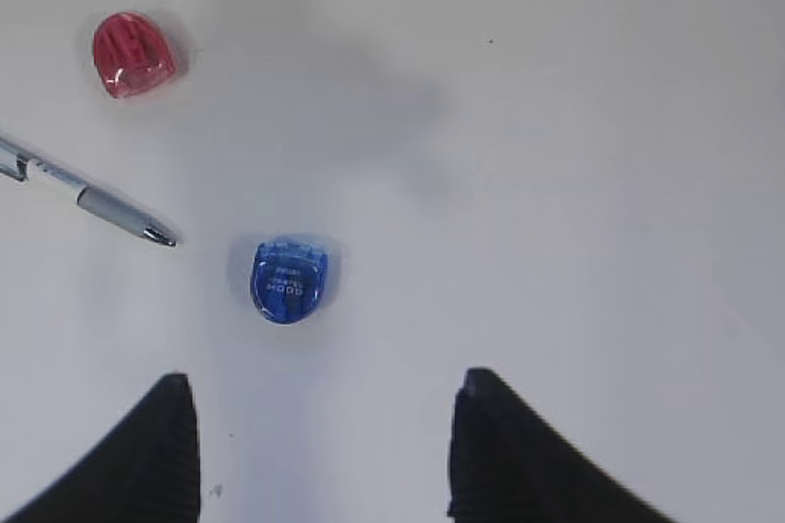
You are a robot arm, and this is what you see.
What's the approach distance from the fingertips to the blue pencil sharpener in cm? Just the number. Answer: 22.9
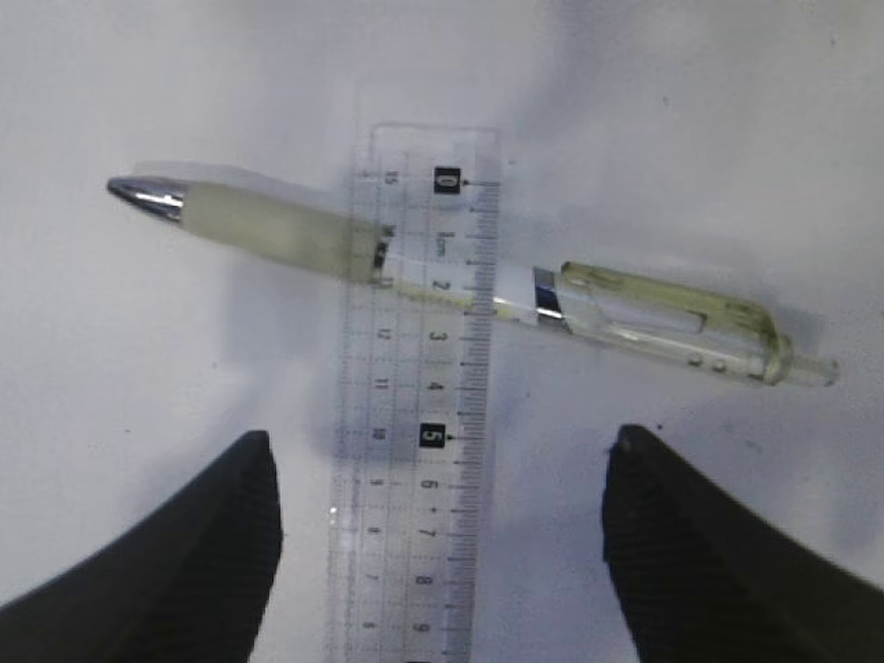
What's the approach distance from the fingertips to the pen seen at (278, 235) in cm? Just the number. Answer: 2.9
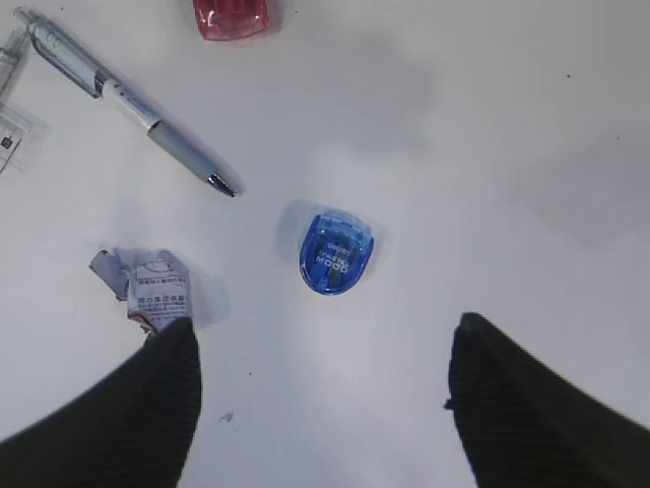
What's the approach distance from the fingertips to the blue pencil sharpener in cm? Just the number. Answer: 13.6
